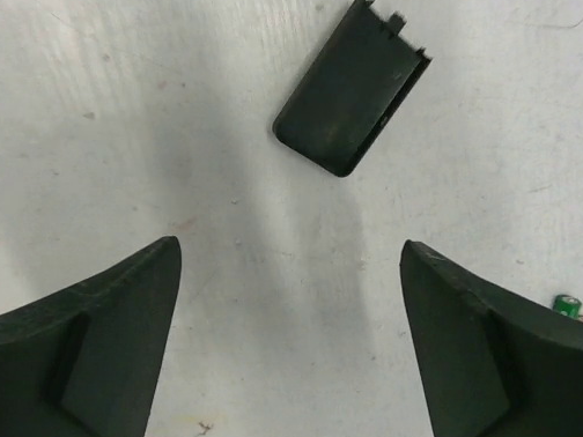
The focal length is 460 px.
- farther-by point 466,42 vs point 97,301 (centimetres): 7.7
- point 243,335 depth (centimetres): 20.2
- point 59,346 camera distance (centimetres): 7.6
- camera depth of point 428,16 (centimetres): 16.4
- point 382,389 depth value (centimetres): 22.6
